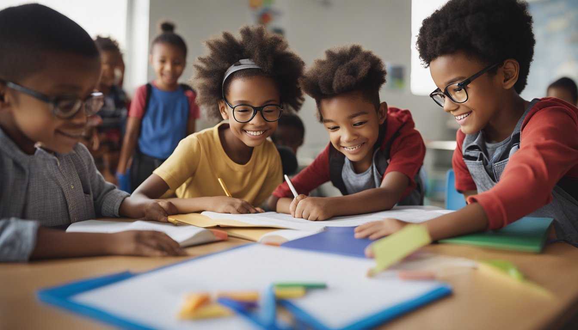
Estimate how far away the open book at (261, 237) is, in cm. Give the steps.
Endpoints: (217, 228), (315, 234)
True span ≈ 17.6 cm
Span in the image = sqrt((315 - 217)^2 + (234 - 228)^2) = 98 px
Focal length ≈ 450 px
Depth = focal length * true span / span in the image = 450 * 17.6 / 98 = 80.8 cm
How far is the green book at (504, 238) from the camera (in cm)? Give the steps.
Endpoints: (439, 240), (545, 245)
True span ≈ 17.7 cm
Span in the image = sqrt((545 - 439)^2 + (245 - 240)^2) = 106 px
Depth = focal length * true span / span in the image = 450 * 17.7 / 106 = 75.1 cm
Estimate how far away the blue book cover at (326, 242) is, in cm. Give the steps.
Endpoints: (281, 245), (365, 256)
True span ≈ 13.7 cm
Span in the image = sqrt((365 - 281)^2 + (256 - 245)^2) = 85 px
Depth = focal length * true span / span in the image = 450 * 13.7 / 85 = 72.5 cm
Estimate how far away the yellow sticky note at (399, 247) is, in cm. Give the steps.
Endpoints: (366, 272), (431, 238)
True span ≈ 9.2 cm
Span in the image = sqrt((431 - 366)^2 + (272 - 238)^2) = 73 px
Depth = focal length * true span / span in the image = 450 * 9.2 / 73 = 56.7 cm
